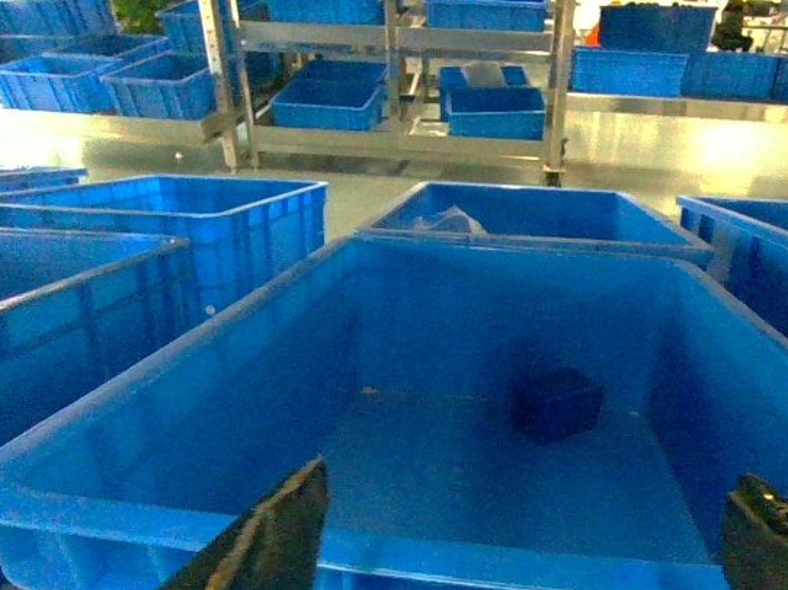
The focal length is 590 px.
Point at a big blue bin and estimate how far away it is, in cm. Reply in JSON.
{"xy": [612, 221], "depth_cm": 98.0}
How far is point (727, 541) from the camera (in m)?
0.098
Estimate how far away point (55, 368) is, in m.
0.379
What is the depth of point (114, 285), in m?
0.430
